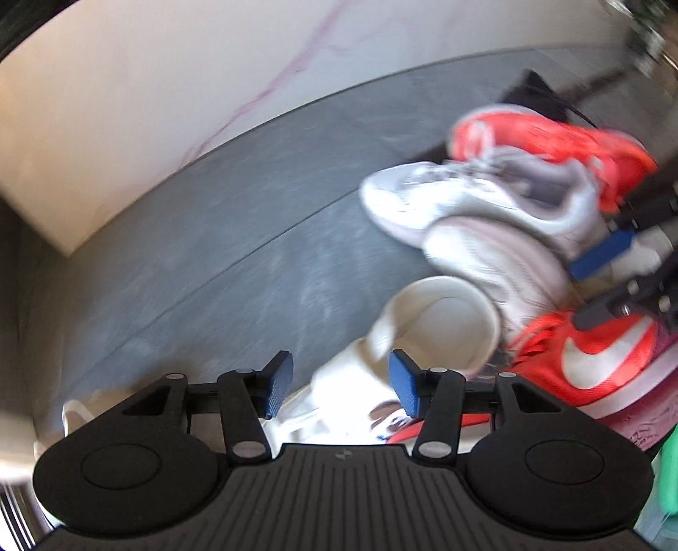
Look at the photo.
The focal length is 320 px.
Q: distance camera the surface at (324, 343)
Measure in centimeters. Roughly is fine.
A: Its depth is about 28 centimeters.
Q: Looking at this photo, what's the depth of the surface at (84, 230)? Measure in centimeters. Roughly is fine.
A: Somewhere near 34 centimeters.
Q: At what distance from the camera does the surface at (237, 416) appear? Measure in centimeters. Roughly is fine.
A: Looks like 7 centimeters.
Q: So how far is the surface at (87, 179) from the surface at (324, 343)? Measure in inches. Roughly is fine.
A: About 15 inches.
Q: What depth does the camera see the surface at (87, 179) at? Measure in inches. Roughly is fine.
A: 12 inches, roughly.
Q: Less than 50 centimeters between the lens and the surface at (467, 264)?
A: Yes.
